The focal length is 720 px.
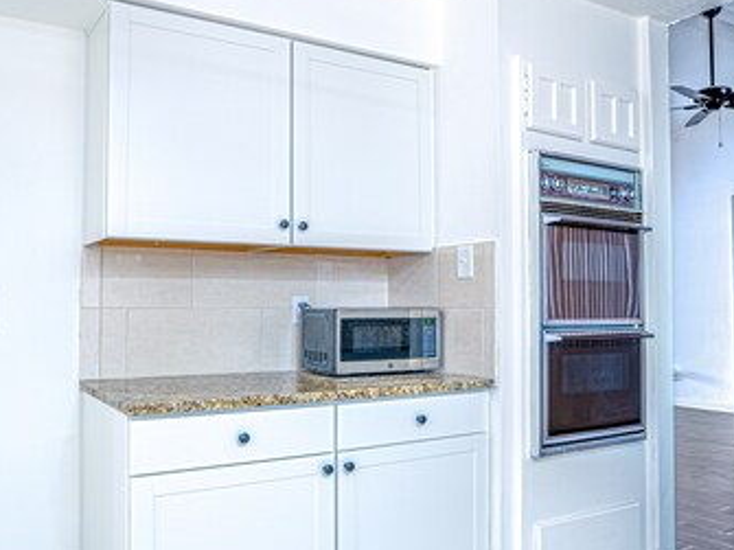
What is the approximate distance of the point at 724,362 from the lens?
7544 millimetres

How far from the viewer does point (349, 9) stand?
263cm

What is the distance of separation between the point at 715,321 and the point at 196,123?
682 centimetres

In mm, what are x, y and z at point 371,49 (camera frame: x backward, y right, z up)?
(-2677, 13, 827)

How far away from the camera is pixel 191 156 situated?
2.31 metres

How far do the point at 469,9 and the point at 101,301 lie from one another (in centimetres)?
171

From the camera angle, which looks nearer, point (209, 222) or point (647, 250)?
point (209, 222)

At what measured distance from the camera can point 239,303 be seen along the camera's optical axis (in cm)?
270

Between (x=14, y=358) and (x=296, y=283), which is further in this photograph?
(x=296, y=283)

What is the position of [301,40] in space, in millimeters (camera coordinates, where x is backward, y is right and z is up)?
(-2551, -234, 822)

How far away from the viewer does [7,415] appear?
7.48 ft

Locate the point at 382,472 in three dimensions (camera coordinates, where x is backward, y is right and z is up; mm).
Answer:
(-2289, 47, -631)

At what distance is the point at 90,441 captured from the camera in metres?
2.27

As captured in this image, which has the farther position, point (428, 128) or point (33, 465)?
point (428, 128)

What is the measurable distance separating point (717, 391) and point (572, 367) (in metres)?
5.84

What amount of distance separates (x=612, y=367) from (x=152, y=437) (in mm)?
1740

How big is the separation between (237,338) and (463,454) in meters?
0.93

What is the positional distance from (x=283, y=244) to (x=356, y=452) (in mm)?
741

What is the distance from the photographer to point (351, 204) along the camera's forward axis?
263 centimetres

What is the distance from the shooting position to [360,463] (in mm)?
2235

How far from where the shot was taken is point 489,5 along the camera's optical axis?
2636 mm
